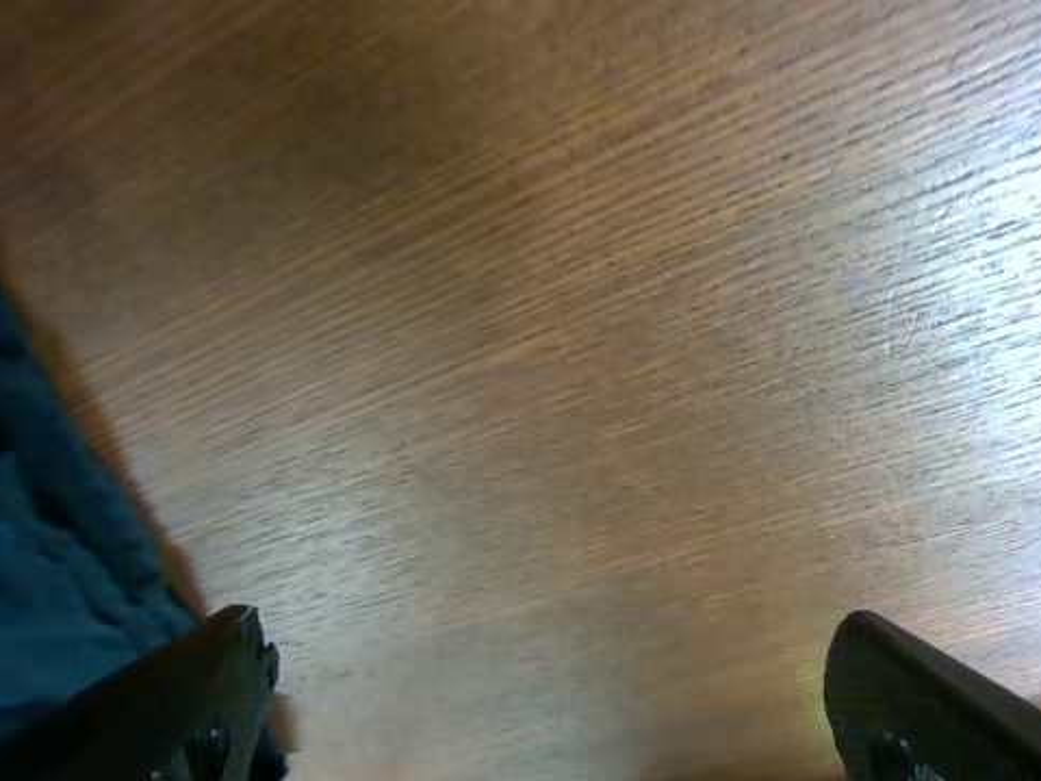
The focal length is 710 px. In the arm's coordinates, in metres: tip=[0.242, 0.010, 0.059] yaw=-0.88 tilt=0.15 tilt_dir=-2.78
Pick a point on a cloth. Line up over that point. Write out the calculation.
Cloth: at (16, 595)
Spot straight below the gripper: (564, 369)
Error right in the picture ≈ -0.164 m
Error up in the picture ≈ -0.086 m
Picture right, in the arm's axes = (cos(yaw), sin(yaw)) = (cos(-0.88), sin(-0.88)) = (0.637, -0.771)
Picture up, in the arm's axes = (-sin(yaw), cos(yaw)) = (0.771, 0.637)
Move = error right * picture right + error up * picture up = -0.164 * (0.637, -0.771) + (-0.086) * (0.771, 0.637) = (-0.171, 0.072) m
Goal = tip + move = (0.242, 0.010) + (-0.171, 0.072) = (0.071, 0.082) m
Distance to move = sqrt((-0.171)^2 + 0.072^2) = 0.186 m
Lined up already (within 0.02 m)? 0.186 >= 0.02, so no
